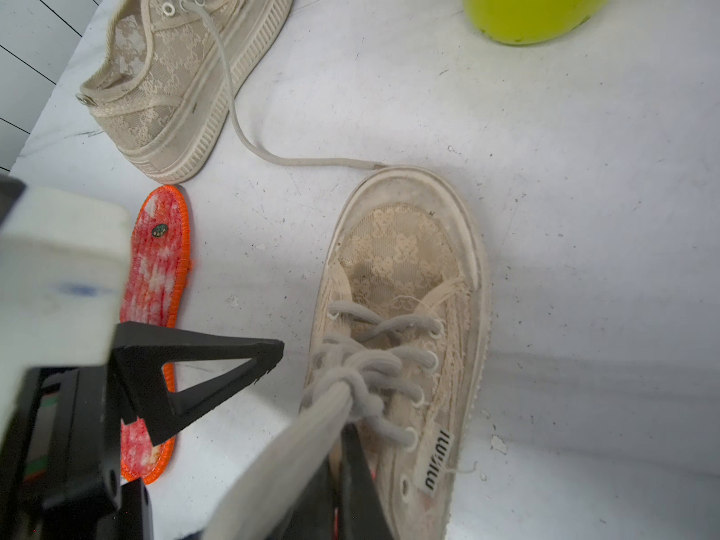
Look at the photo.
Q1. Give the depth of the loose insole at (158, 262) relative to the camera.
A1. about 10.4 inches

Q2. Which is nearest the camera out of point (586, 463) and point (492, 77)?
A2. point (586, 463)

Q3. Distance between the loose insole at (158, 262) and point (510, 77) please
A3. about 12.5 inches

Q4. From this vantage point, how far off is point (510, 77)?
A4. about 8.8 inches

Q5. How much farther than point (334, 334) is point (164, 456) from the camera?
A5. about 2.8 inches

